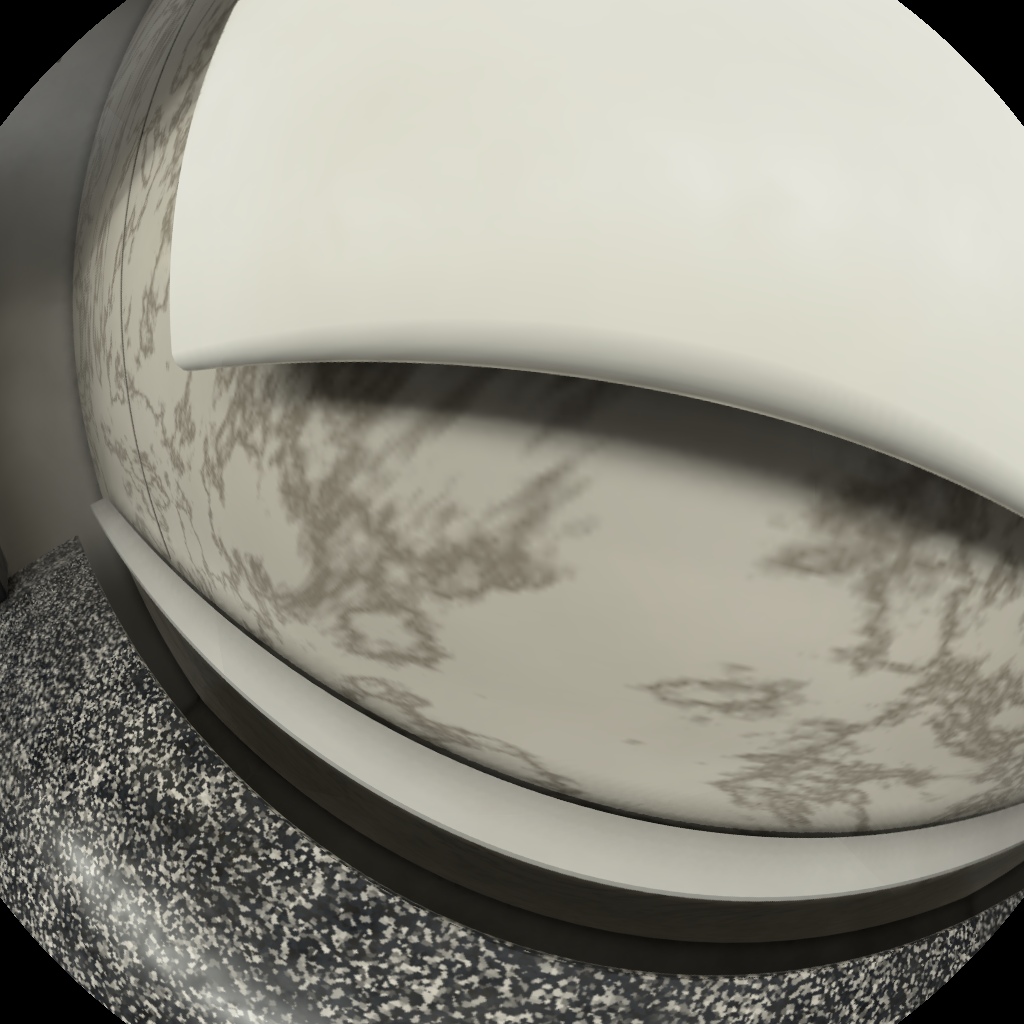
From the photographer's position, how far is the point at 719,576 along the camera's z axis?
125 mm

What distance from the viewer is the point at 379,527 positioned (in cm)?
18.0

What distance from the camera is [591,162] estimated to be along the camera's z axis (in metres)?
0.044

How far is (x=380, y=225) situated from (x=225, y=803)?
356 millimetres

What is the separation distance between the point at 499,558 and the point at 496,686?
0.085 m

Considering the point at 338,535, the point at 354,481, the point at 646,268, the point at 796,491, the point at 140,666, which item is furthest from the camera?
the point at 140,666

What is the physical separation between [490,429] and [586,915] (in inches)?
36.88

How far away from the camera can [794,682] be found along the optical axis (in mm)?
127

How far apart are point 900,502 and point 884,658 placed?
7.6 centimetres

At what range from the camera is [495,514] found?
0.496 ft

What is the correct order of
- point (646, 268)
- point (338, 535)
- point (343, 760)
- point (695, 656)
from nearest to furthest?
point (646, 268)
point (695, 656)
point (338, 535)
point (343, 760)

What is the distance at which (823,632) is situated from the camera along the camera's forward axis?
115 mm

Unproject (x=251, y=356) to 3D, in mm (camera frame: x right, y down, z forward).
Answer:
(-80, -48, 93)

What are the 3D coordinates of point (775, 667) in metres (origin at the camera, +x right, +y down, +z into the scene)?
(0.112, 0.066, 0.129)

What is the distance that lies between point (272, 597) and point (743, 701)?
0.328m

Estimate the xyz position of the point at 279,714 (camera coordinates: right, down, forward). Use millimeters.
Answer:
(-192, 167, 249)

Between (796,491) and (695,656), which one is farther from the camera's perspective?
(695,656)

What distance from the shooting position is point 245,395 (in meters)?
0.187

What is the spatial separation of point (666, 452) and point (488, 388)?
0.212 feet

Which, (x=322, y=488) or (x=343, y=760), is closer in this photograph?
(x=322, y=488)

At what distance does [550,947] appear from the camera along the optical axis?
0.510 m

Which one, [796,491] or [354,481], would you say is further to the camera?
[354,481]

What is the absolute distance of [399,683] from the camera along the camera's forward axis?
0.777ft
